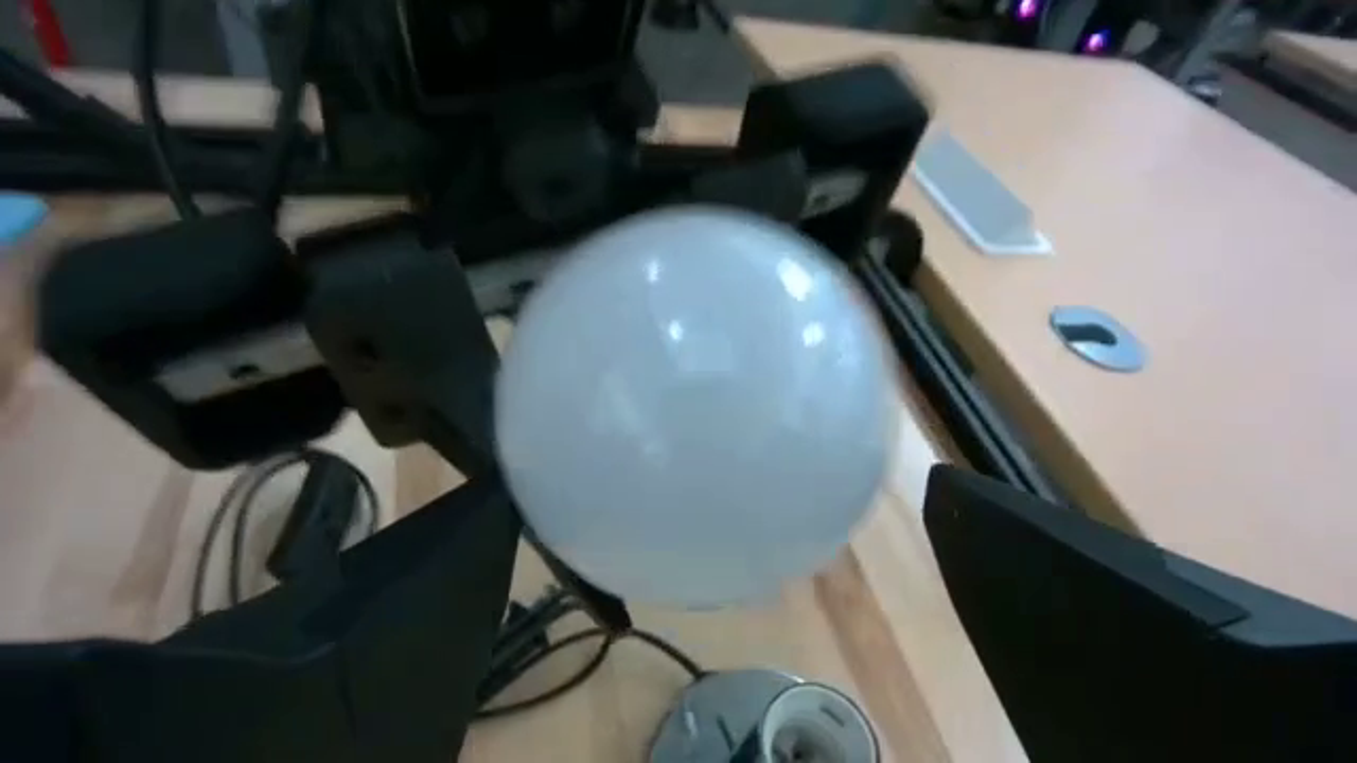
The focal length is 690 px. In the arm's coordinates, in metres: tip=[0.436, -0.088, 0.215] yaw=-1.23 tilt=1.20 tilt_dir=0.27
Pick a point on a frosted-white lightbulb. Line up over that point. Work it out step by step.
Frosted-white lightbulb: at (694, 403)
Where the gripper would land: (742, 495)
Error right in the picture: about -0.012 m
Error up in the picture: about -0.001 m
Picture right, in the arm's axes = (cos(yaw), sin(yaw)) = (cos(-1.23), sin(-1.23)) = (0.334, -0.942)
Picture up, in the arm's axes = (-sin(yaw), cos(yaw)) = (0.942, 0.334)
Move = error right * picture right + error up * picture up = -0.012 * (0.334, -0.942) + (-0.001) * (0.942, 0.334) = (-0.005, 0.011) m
Goal = tip + move = (0.436, -0.088) + (-0.005, 0.011) = (0.431, -0.077) m
Distance to move = sqrt((-0.005)^2 + 0.011^2) = 0.012 m
Lined up before moving (within 0.02 m)? 0.012 < 0.02, so yes
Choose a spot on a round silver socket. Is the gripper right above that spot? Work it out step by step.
Round silver socket: at (766, 728)
Where the gripper would land: (742, 495)
Error right in the picture: about 0.042 m
Error up in the picture: about 0.019 m (as if seen from straight overhead; perspective puts the point's pixel below the landing spot)
Picture right, in the arm's axes = (cos(yaw), sin(yaw)) = (cos(-1.23), sin(-1.23)) = (0.334, -0.942)
Picture up, in the arm's axes = (-sin(yaw), cos(yaw)) = (0.942, 0.334)
Move = error right * picture right + error up * picture up = 0.042 * (0.334, -0.942) + 0.019 * (0.942, 0.334) = (0.032, -0.033) m
Goal = tip + move = (0.436, -0.088) + (0.032, -0.033) = (0.468, -0.121) m
Distance to move = sqrt(0.032^2 + (-0.033)^2) = 0.046 m
Lined up (within 0.02 m)? 0.046 >= 0.02, so no
